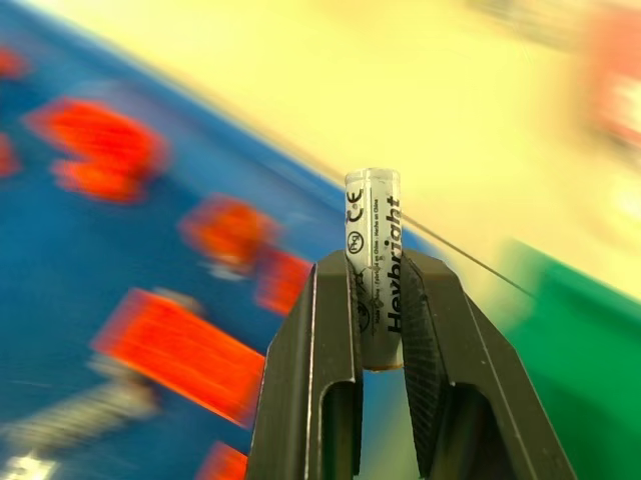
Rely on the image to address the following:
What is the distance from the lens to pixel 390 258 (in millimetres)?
91

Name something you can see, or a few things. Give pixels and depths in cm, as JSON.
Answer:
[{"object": "battery", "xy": [372, 266], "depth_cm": 9.0}]

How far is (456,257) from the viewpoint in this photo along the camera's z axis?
0.221m

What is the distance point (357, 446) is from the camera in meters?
0.062

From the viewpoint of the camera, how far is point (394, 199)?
94 mm

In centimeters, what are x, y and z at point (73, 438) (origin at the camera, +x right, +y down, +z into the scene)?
(-9.7, 8.0, 15.7)

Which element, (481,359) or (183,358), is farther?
(183,358)

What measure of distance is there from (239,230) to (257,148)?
0.054m

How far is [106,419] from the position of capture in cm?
16.0

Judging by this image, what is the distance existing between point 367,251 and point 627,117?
1.001ft

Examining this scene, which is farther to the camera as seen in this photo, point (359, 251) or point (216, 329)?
point (216, 329)

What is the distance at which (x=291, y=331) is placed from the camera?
6.8cm

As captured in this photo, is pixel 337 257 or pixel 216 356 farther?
pixel 216 356

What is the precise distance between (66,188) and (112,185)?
0.024m

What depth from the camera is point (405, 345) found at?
3.18 inches

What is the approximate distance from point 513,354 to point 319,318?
32 mm

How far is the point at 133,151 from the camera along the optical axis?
0.219 metres

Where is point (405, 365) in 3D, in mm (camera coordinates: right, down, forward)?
(18, 25, 79)
